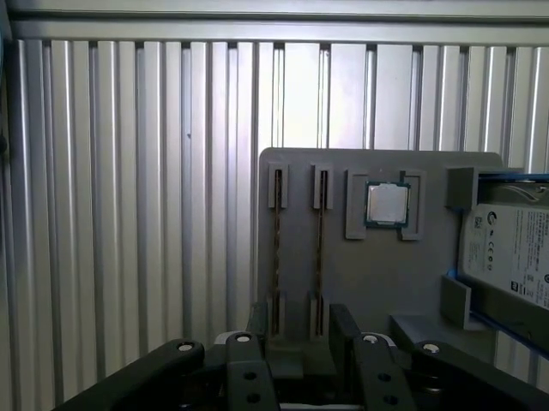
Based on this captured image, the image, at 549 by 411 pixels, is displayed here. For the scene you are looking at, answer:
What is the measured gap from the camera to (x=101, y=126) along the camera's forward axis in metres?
0.290

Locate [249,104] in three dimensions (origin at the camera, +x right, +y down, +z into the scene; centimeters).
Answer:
(-2.2, -8.9, 28.8)

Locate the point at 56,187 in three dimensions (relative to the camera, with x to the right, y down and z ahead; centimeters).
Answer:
(-19.1, -1.8, 29.4)

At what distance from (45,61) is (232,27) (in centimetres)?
16.4

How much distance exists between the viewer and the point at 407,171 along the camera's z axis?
0.275m

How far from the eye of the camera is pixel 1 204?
29.5 centimetres

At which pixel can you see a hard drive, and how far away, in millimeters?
(515, 248), 221 millimeters

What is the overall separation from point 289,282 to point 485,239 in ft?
0.512

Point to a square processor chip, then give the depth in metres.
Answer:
(386,205), 0.275 metres

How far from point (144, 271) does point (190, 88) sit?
6.50 inches

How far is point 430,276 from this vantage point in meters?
0.292

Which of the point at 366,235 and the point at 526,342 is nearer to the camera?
the point at 526,342

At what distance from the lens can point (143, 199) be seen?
294 millimetres

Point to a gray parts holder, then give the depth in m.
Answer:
(377,283), 0.292 m

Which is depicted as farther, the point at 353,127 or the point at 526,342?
the point at 353,127

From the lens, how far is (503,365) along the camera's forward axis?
0.304m

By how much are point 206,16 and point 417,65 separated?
18.5 centimetres

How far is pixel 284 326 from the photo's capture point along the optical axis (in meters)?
0.296

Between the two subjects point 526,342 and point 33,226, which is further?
point 33,226

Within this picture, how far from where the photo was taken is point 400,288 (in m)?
0.293

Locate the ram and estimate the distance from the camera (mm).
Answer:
(319, 248), 288 mm
